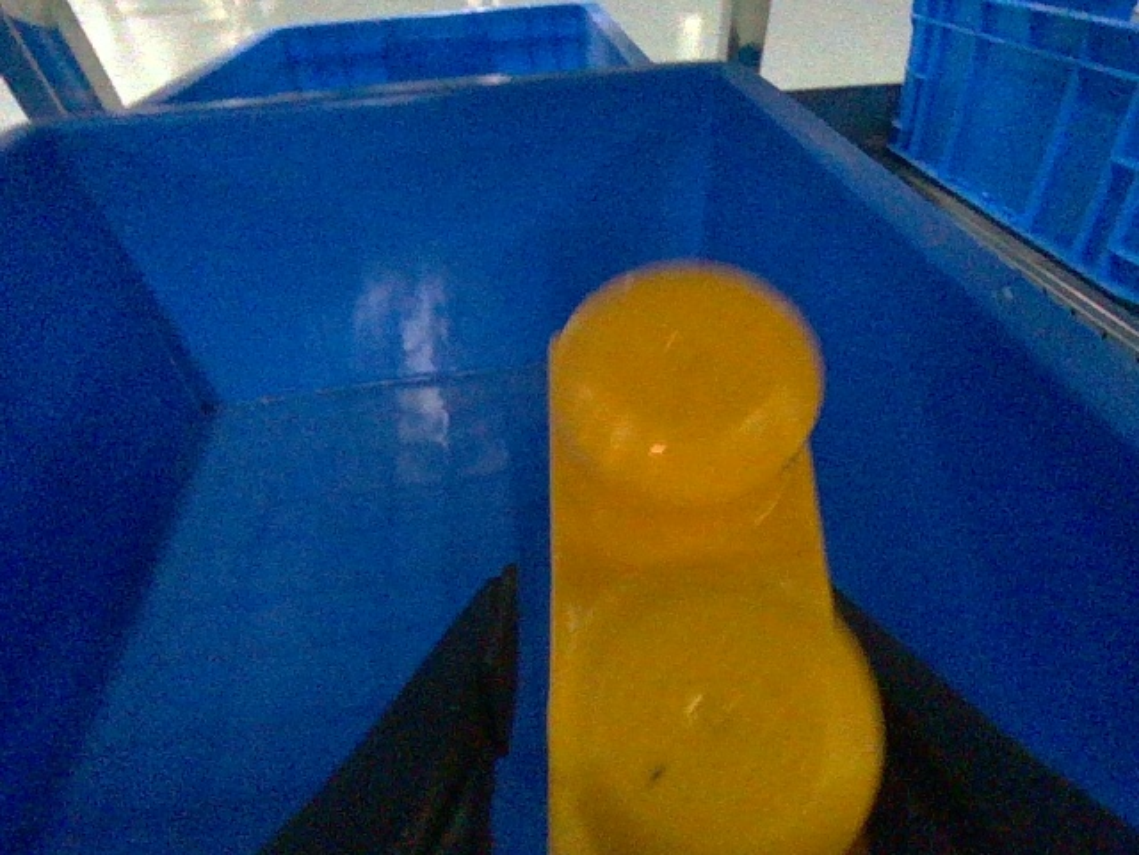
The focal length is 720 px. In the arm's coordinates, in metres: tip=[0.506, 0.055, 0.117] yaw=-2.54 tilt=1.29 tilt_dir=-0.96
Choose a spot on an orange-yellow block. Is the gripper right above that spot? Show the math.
Orange-yellow block: pixel (686, 588)
Where the gripper would land: (646, 605)
Gap right in the image ≈ 0.004 m
Gap up in the image ≈ -0.012 m, ignoring height (the point only appears above the landing spot because of the viewpoint)
Image right, in the arm's axes = (cos(yaw), sin(yaw)) = (cos(-2.54), sin(-2.54)) = (-0.824, -0.566)
Image up, in the arm's axes = (-sin(yaw), cos(yaw)) = (0.566, -0.824)
Move = gap right * image right + gap up * image up = 0.004 * (-0.824, -0.566) + (-0.012) * (0.566, -0.824) = (-0.010, 0.008) m
New position = tip + move = (0.506, 0.055) + (-0.010, 0.008) = (0.496, 0.063) m
Distance to move = sqrt((-0.010)^2 + 0.008^2) = 0.013 m
Lined up (within 0.02 m)? 0.013 < 0.02, so yes
